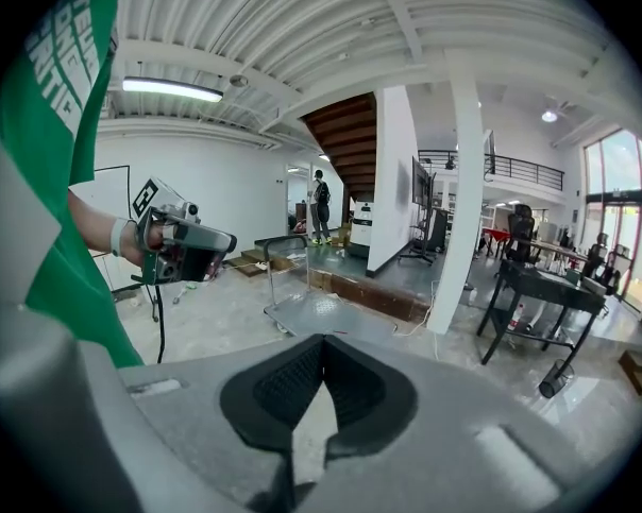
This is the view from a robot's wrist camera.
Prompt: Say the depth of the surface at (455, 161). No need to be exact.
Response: 4.6 metres

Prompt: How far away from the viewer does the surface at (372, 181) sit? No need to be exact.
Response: 3.1 metres

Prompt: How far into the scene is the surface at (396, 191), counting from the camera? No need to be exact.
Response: 2.1 metres

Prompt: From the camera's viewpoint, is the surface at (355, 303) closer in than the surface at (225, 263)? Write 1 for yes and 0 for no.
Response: 1

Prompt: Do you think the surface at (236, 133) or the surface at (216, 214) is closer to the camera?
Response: The surface at (236, 133)

